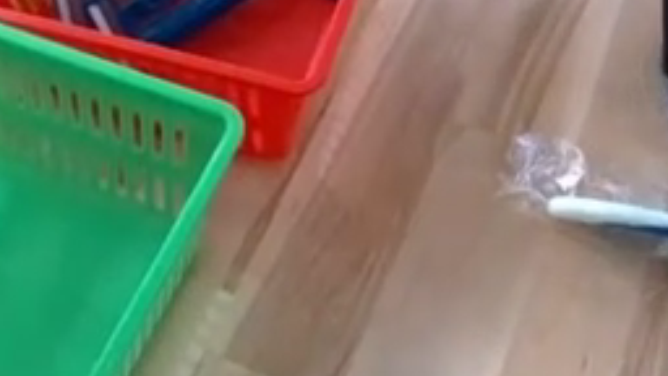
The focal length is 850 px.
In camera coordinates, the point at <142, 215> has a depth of 28.2 centimeters.
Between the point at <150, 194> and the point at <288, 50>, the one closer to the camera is the point at <150, 194>.
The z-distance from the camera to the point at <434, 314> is 27.5 centimeters.
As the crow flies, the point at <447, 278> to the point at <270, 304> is 6.0 centimeters.
